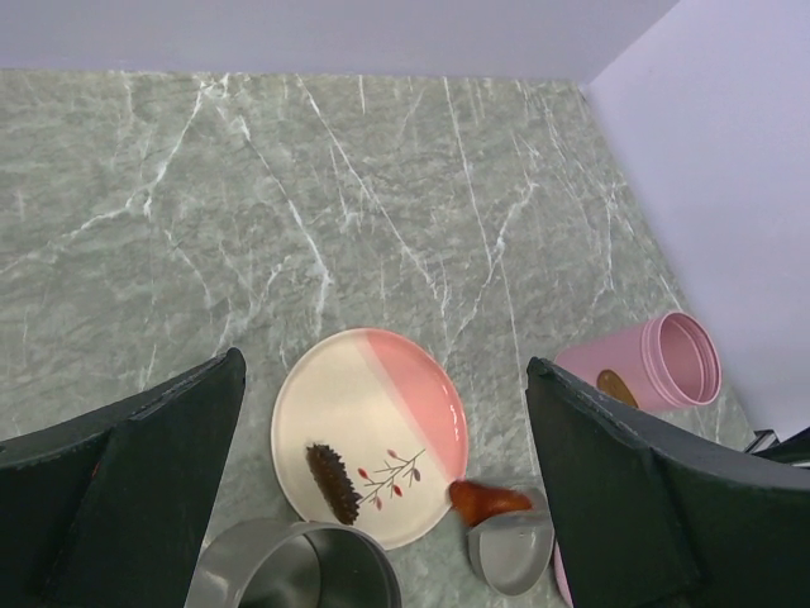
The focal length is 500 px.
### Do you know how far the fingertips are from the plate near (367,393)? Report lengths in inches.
Approximately 13.9 inches

